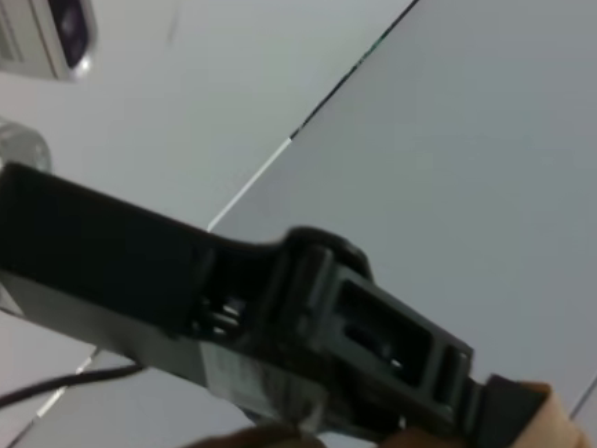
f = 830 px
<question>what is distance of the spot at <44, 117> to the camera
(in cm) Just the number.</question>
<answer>58.4</answer>
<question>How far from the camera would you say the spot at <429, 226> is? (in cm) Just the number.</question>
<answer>60.1</answer>
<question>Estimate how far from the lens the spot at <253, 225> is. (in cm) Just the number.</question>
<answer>67.0</answer>
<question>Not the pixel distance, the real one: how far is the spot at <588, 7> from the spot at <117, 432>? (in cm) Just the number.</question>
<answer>48.5</answer>
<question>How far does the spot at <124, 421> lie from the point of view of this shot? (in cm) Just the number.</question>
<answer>62.6</answer>
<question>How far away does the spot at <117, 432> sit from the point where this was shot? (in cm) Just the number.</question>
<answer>62.4</answer>
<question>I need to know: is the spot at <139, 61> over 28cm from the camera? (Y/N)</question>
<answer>Y</answer>
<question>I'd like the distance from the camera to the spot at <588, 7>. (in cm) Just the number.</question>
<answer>65.1</answer>
